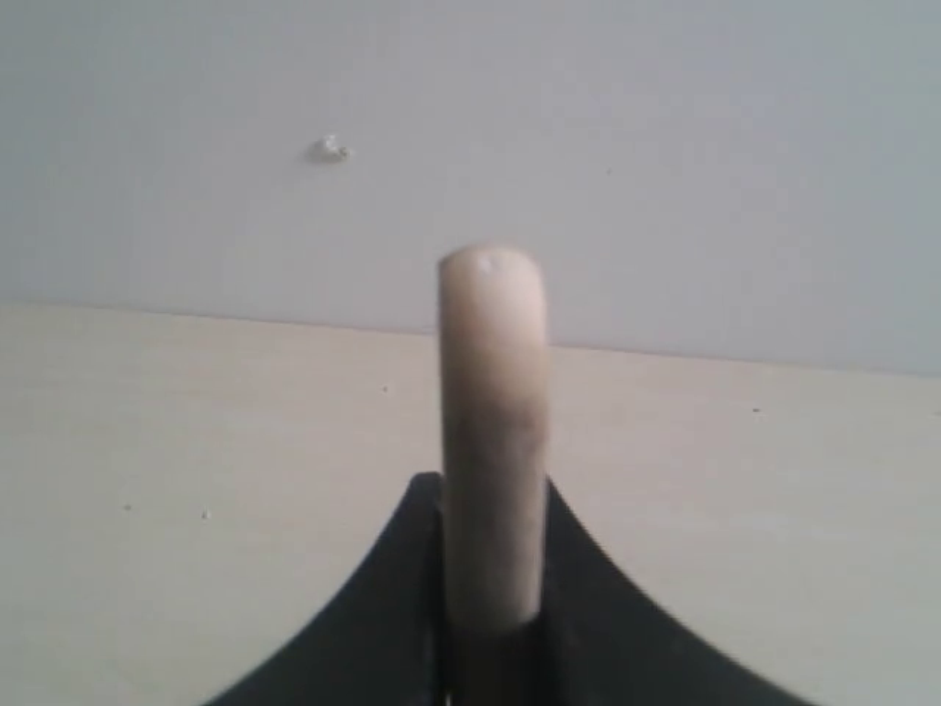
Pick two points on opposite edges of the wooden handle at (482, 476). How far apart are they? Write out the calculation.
Actual span ≈ 1.1 cm
Endpoints: (444, 476), (544, 476)
Apparent span = 544 - 444 = 100 px
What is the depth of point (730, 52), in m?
0.405
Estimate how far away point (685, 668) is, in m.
0.065
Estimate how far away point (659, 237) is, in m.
0.463
